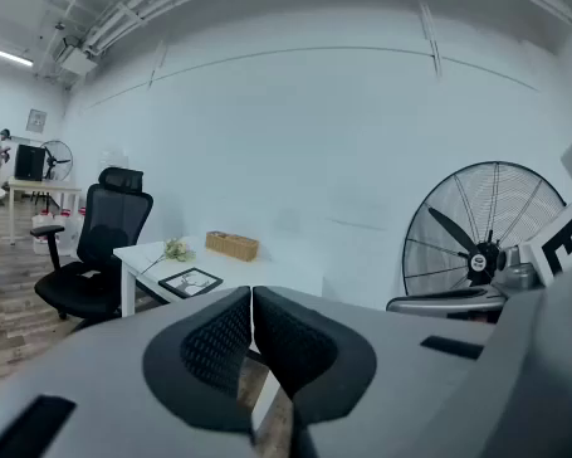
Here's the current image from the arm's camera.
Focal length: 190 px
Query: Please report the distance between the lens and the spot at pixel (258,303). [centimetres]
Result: Roughly 10.5 centimetres from the viewpoint.
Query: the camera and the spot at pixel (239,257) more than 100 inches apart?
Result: no
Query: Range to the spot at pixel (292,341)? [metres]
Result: Roughly 0.087 metres from the viewpoint.
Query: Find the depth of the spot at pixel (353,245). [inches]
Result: Maybe 39.8 inches.
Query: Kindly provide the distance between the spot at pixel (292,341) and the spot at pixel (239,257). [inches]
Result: About 38.4 inches, straight-line.
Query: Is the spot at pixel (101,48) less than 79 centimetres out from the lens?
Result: no
